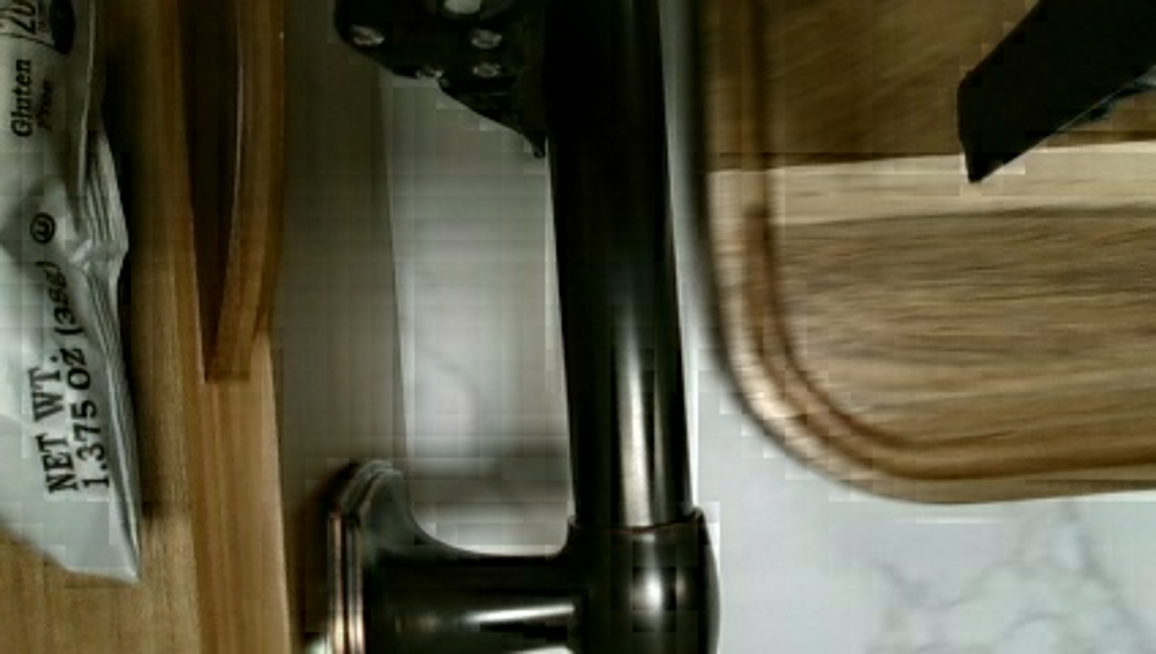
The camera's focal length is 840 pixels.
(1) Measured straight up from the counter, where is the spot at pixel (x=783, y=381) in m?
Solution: 0.015
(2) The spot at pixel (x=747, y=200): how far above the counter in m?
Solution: 0.015
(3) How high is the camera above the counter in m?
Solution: 0.223
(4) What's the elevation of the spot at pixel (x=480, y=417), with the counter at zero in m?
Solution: 0.000
